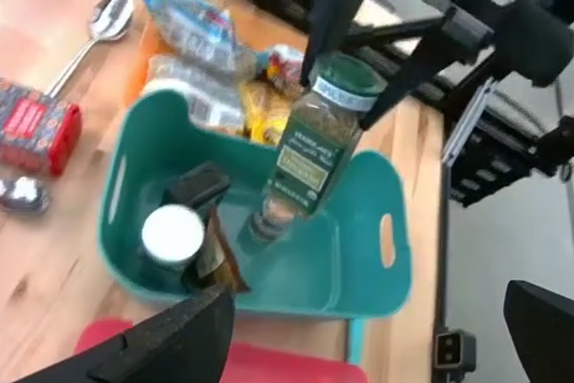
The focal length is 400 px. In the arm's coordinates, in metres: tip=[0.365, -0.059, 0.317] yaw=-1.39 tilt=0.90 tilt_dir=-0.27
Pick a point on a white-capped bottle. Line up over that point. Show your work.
White-capped bottle: pixel (172, 234)
Going straight down, the gripper lands at: (178, 378)
Gap right in the image ≈ -0.036 m
Gap up in the image ≈ 0.096 m
Image right, in the arm's axes = (cos(yaw), sin(yaw)) = (cos(-1.39), sin(-1.39)) = (0.180, -0.984)
Image up, in the arm's axes = (-sin(yaw), cos(yaw)) = (0.984, 0.180)
Move = gap right · image right + gap up · image up = -0.036 · (0.180, -0.984) + 0.096 · (0.984, 0.180) = (0.088, 0.053) m
Goal = tip + move = (0.365, -0.059) + (0.088, 0.053) = (0.453, -0.006) m
Length of the move = √(0.088² + 0.053²) = 0.103 m
Lined up before moving (within 0.02 m)? 0.103 ≥ 0.02, so no
